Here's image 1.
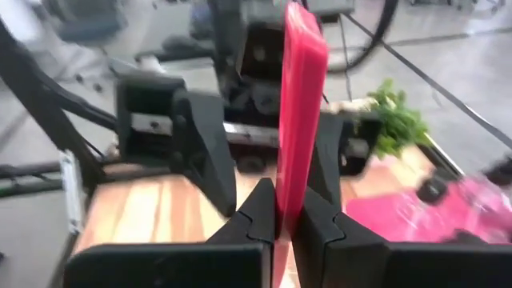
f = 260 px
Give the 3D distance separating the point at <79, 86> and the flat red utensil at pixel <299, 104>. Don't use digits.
Three hundred seventy centimetres.
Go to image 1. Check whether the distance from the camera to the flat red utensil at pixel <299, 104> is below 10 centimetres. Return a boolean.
True
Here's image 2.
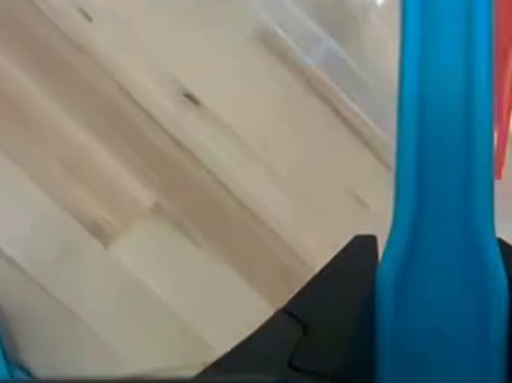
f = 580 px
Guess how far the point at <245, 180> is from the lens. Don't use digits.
Thirty-seven centimetres.
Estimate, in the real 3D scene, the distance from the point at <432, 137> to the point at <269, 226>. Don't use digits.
Twenty-nine centimetres.
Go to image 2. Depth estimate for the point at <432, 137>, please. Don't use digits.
Nine centimetres.
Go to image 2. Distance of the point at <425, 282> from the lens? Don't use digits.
Eight centimetres.
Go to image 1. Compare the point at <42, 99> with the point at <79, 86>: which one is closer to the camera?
The point at <42, 99>.
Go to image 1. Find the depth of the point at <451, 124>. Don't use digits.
Two hundred seven centimetres.
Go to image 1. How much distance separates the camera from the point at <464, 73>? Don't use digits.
Two hundred sixty centimetres.
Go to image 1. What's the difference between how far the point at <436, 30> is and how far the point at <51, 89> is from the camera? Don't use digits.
Three hundred one centimetres.
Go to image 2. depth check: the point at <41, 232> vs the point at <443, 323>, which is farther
The point at <41, 232>.
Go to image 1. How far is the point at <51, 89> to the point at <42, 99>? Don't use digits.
Two centimetres.
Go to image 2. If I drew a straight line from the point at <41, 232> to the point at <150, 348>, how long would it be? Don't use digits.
Ten centimetres.
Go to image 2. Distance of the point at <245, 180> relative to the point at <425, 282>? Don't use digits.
Twenty-nine centimetres.
